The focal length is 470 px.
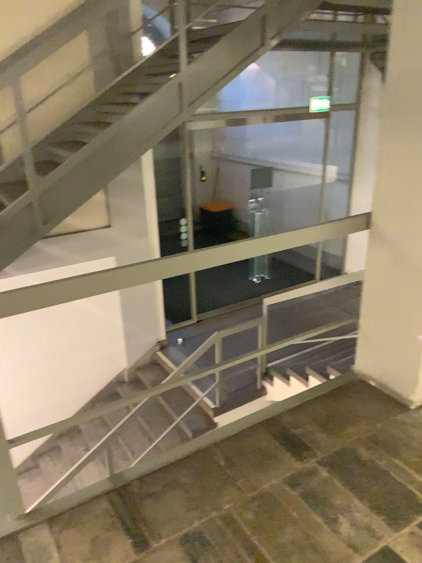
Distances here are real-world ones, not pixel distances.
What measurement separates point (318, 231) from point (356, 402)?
89 cm

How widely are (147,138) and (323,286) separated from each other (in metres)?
1.96

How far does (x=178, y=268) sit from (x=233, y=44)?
10.1ft

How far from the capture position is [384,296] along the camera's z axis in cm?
228

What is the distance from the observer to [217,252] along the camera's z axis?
1.90 m

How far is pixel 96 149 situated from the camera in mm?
3598

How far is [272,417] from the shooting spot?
222cm

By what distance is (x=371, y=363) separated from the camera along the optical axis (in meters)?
2.43

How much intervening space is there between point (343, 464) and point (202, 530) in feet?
2.15

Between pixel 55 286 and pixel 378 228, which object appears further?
pixel 378 228

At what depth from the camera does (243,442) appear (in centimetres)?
211

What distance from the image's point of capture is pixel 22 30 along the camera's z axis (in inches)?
175

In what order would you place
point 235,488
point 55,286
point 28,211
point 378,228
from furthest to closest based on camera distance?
1. point 28,211
2. point 378,228
3. point 235,488
4. point 55,286

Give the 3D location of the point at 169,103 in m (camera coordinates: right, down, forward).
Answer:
(-0.33, -1.40, 3.81)

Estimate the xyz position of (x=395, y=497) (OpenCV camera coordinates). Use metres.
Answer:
(0.71, 0.85, 1.79)

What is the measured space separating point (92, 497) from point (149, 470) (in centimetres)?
24

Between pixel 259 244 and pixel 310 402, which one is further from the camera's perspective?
pixel 310 402

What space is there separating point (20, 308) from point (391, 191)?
164 cm

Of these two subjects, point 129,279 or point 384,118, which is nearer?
point 129,279

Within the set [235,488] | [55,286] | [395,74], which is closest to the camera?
[55,286]

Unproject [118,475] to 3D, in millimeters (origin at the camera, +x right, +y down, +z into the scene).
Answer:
(-373, 815, 1909)

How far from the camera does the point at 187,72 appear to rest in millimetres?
3836

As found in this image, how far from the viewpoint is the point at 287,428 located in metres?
2.16
